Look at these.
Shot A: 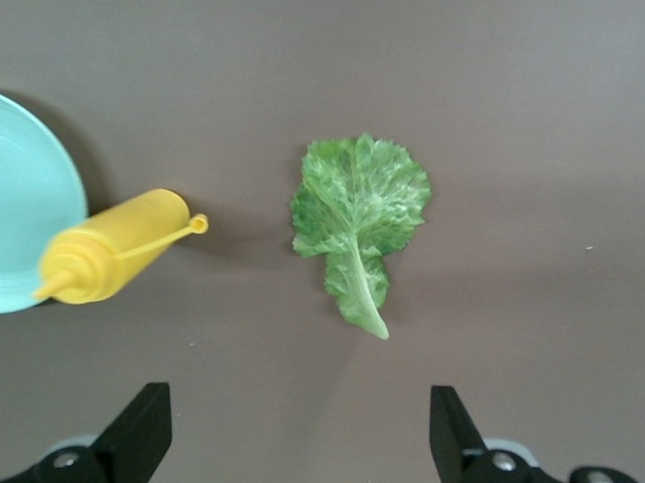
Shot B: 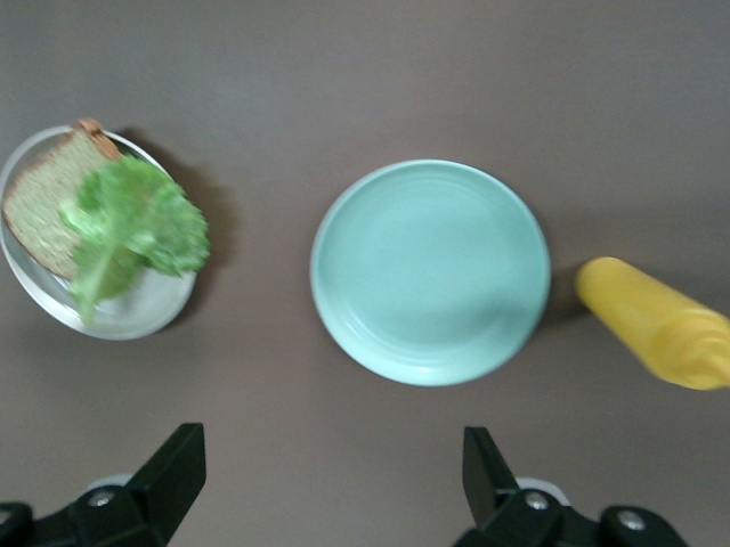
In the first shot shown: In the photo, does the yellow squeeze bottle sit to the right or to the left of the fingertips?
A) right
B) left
B
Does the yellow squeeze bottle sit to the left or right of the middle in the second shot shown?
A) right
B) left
A
